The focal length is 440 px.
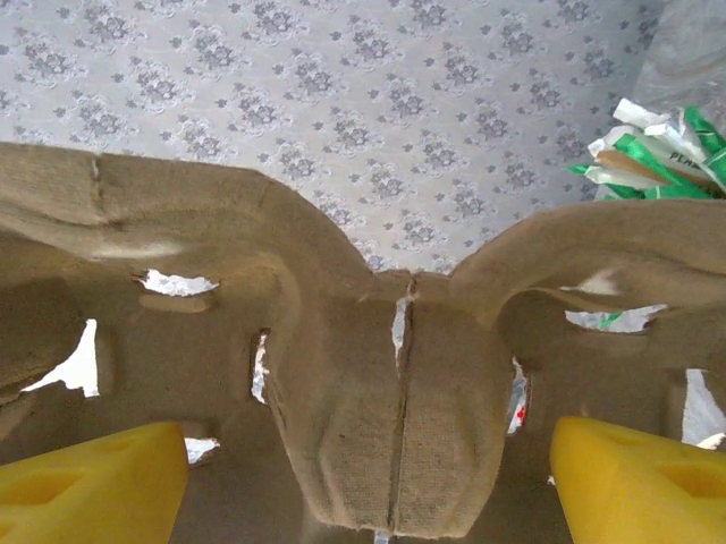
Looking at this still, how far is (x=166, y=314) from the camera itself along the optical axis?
4.57 inches

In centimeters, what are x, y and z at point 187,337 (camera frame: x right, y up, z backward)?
(-4.7, -1.7, -11.7)

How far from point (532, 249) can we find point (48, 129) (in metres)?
0.680

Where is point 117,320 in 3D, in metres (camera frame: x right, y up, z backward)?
(-0.065, -0.013, -0.116)

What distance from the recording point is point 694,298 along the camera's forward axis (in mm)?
88

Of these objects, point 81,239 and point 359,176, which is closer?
point 81,239

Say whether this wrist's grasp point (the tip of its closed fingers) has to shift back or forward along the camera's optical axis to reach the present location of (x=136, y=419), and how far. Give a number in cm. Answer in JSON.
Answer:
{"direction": "forward", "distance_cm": 2.3}

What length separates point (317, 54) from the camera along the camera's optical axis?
0.579 meters

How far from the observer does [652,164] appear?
0.936 ft

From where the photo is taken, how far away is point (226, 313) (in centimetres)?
11.7

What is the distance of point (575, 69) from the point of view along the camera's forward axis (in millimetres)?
627

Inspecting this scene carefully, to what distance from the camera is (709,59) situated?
48.5 cm

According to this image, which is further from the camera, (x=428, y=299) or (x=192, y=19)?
(x=192, y=19)

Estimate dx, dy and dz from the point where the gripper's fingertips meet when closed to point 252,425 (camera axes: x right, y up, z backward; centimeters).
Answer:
(-3.0, -0.5, -2.3)

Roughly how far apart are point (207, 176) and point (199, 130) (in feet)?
1.874

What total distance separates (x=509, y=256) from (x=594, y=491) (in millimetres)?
44

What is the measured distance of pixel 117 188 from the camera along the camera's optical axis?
0.243 feet

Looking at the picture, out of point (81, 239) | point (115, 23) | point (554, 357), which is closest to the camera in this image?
point (81, 239)

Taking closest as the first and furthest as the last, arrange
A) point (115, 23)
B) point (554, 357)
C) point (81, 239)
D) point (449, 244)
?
point (81, 239) → point (554, 357) → point (115, 23) → point (449, 244)

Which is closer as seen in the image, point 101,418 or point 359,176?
point 101,418

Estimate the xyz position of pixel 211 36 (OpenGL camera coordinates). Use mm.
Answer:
(-194, 300, -558)

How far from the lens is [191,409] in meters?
0.118

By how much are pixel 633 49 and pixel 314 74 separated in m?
0.458

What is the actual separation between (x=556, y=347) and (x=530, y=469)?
0.031m

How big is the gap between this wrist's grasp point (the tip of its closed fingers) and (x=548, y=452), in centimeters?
4.6

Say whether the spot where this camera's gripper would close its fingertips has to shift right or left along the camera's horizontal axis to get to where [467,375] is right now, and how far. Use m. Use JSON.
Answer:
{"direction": "right", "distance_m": 0.017}

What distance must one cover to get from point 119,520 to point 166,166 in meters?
0.059
